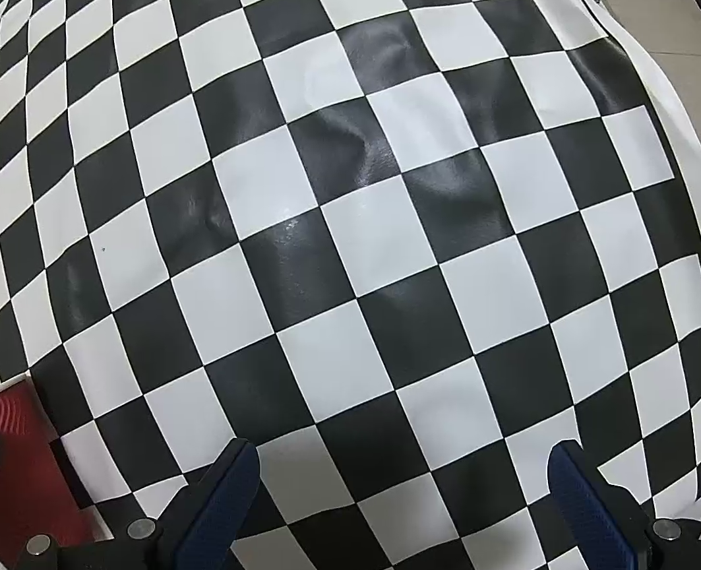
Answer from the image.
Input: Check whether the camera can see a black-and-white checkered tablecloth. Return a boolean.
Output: true
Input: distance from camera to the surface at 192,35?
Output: around 0.194 metres
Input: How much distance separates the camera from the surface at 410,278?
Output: around 0.186 metres
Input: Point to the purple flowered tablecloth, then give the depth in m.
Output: not in view
